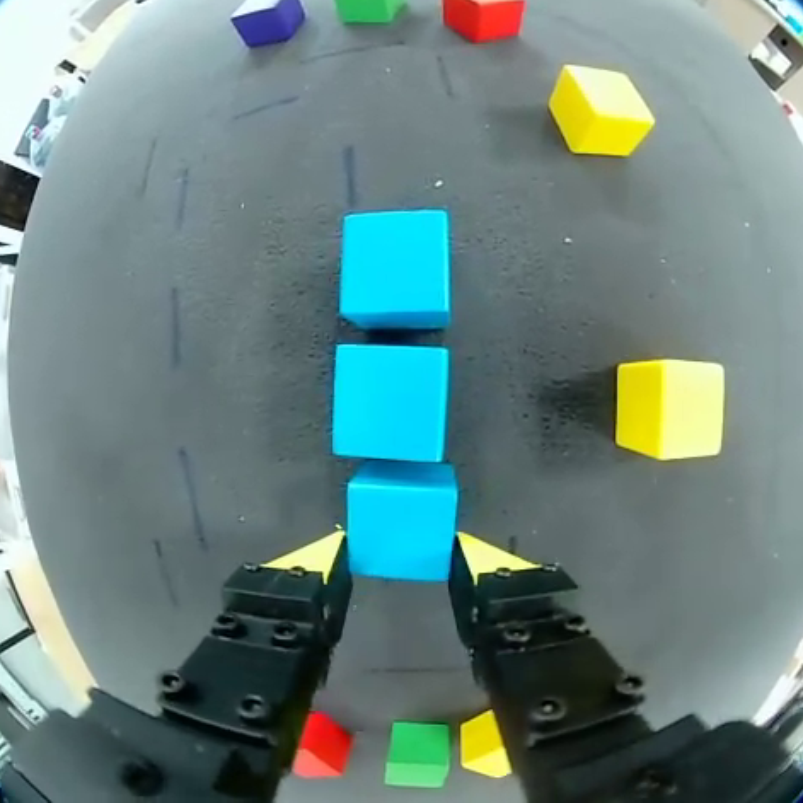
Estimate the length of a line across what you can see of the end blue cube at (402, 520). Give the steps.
Actual size ≈ 3.0 cm
Opposite edges: (346, 520), (456, 520)
Size in the image = 456 - 346 = 110 px
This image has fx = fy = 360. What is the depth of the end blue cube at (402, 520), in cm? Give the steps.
Distance from the camera = focal length · actual size / size in the image = 360 · 3.0 / 110 = 9.8 cm
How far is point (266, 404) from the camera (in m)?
0.128
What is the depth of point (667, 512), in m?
0.114
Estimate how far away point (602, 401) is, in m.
0.115
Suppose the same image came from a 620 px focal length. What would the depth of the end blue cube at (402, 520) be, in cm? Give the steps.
Distance from the camera = focal length · actual size / size in the image = 620 · 3.0 / 110 = 16.9 cm
